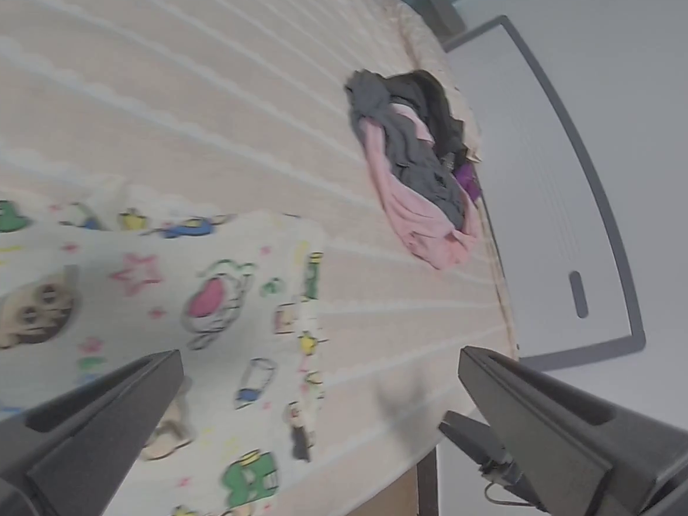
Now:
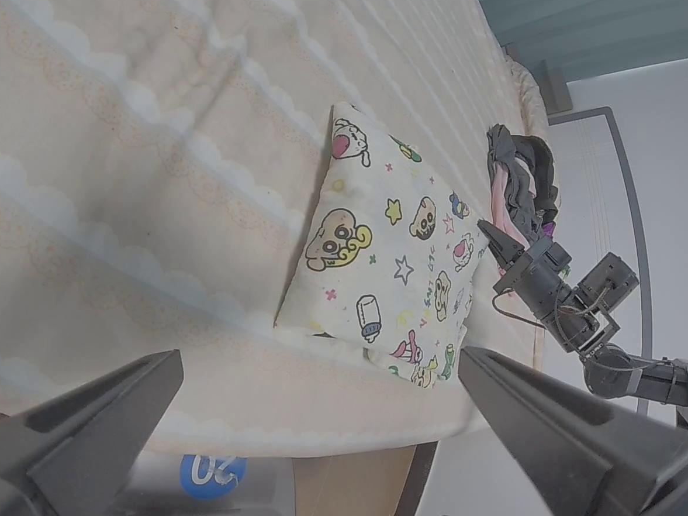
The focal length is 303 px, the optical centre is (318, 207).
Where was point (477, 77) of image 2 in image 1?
[316, 23]
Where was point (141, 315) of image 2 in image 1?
out of view
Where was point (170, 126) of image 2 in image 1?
out of view
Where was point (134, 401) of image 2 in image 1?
on the gripper
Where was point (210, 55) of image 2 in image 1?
out of view
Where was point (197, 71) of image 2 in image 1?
out of view
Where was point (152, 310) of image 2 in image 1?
out of view
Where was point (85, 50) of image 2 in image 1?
out of view
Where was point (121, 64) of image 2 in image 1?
out of view
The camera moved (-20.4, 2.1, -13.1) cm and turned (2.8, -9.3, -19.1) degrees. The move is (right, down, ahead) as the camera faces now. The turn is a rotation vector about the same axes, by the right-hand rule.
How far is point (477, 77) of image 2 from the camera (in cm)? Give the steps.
In image 1: (316, 23)
Lens distortion: too large to triangulate
Depth by eye ≈ 68.5 cm
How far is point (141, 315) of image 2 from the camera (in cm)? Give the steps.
In image 1: out of view, so can't triangulate
Depth by eye ≈ 13.8 cm
